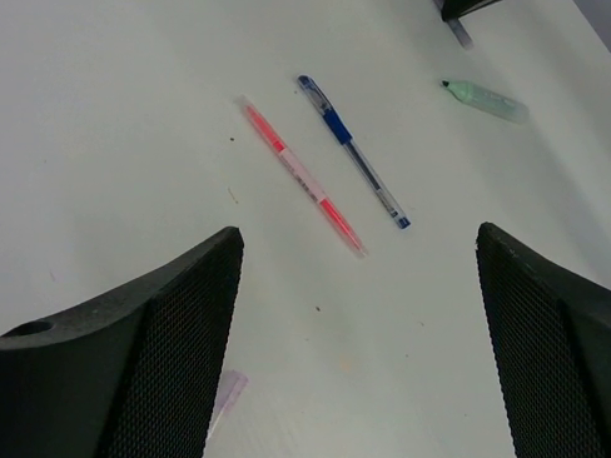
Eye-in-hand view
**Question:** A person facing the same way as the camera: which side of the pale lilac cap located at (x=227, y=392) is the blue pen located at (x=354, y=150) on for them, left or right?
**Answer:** right

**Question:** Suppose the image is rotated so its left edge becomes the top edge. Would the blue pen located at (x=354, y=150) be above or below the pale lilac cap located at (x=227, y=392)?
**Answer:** below

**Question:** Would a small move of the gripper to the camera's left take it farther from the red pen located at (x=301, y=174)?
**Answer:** no

